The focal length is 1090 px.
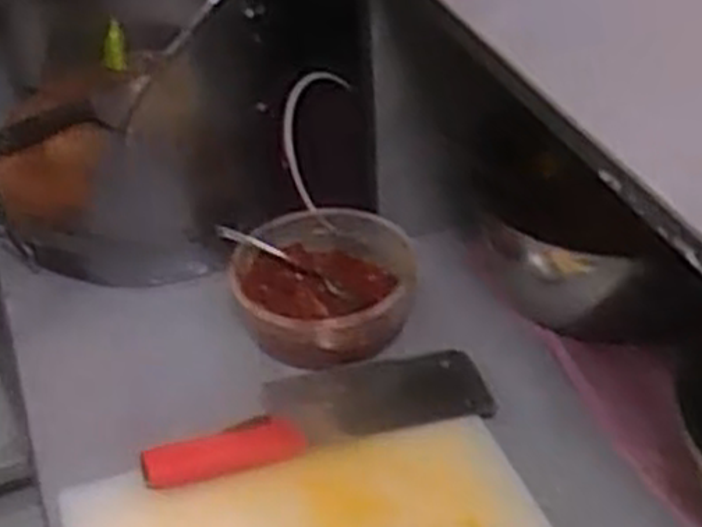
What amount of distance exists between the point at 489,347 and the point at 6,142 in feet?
1.753

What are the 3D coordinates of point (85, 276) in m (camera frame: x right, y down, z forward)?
(-0.250, 0.012, 1.020)

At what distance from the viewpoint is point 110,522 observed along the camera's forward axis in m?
0.826

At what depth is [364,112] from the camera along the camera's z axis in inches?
42.44

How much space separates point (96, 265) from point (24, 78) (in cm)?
28.7

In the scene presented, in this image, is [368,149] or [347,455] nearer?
[347,455]

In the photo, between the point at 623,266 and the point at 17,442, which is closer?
the point at 623,266

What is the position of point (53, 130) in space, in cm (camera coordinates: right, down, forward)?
(-29.7, -13.3, 108.6)

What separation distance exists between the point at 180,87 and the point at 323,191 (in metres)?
0.168

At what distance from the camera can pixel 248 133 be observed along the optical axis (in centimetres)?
102.1

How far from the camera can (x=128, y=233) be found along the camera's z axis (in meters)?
1.002

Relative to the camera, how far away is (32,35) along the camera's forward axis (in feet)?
3.828

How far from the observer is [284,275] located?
3.198ft

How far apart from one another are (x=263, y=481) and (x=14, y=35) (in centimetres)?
62.7

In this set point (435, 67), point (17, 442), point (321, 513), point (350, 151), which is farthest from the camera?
point (17, 442)

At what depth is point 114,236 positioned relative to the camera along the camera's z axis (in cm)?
100.5

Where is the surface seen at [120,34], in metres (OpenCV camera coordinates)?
(-0.240, -0.238, 1.136)

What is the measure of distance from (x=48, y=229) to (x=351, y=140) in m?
0.304

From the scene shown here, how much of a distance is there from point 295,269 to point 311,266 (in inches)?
1.28

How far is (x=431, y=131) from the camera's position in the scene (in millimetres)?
1036

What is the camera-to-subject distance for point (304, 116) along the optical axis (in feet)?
3.456

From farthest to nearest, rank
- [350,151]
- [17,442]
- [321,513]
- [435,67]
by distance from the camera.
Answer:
[17,442] → [350,151] → [435,67] → [321,513]

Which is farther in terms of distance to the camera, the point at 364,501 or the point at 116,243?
the point at 116,243
